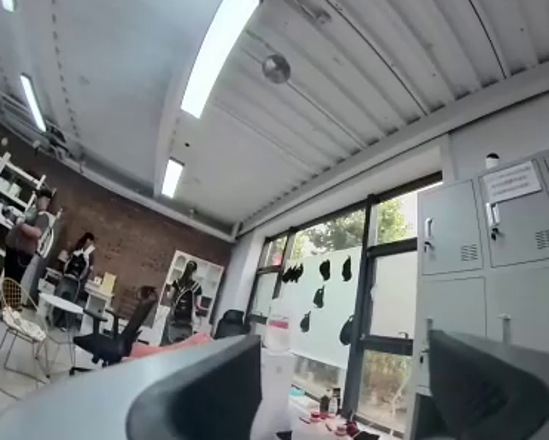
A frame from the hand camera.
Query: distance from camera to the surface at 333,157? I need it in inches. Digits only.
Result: 95.8
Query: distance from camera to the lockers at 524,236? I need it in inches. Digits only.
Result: 17.4
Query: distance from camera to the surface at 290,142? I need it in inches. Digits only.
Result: 95.8
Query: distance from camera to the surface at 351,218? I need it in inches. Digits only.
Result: 100.6
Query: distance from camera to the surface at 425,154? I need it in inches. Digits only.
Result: 61.3
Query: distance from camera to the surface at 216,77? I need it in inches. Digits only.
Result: 60.1
